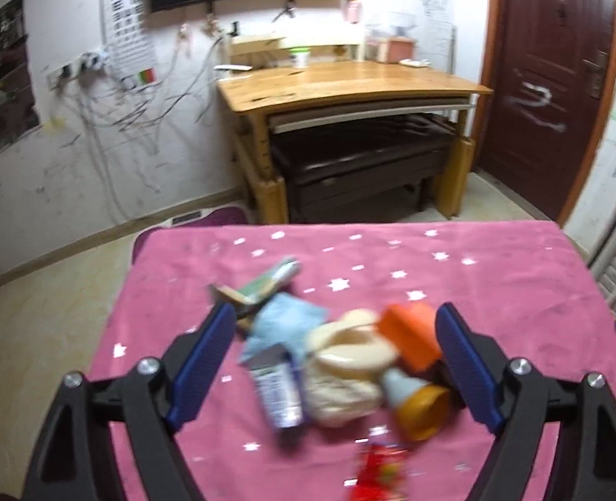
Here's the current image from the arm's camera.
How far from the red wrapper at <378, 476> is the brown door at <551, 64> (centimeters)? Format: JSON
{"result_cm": 195.1}

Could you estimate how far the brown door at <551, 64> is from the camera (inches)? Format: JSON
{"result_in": 38.4}

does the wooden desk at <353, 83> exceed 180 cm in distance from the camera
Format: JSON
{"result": false}

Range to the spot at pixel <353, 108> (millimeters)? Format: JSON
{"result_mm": 918}

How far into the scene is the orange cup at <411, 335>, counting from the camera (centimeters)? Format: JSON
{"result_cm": 20.2}

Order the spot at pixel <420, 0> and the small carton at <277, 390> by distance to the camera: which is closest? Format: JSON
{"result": "small carton at <277, 390>"}

